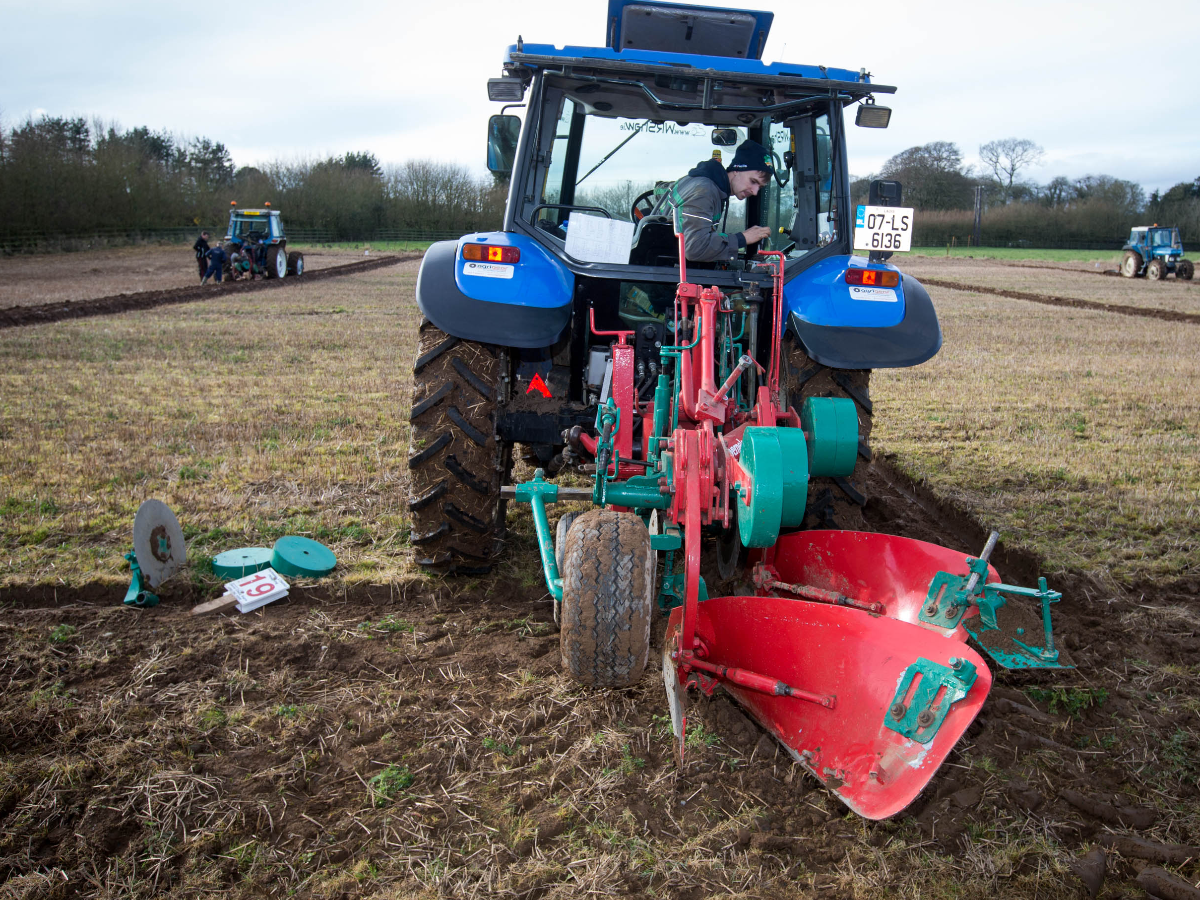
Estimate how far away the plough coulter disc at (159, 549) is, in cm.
349.4
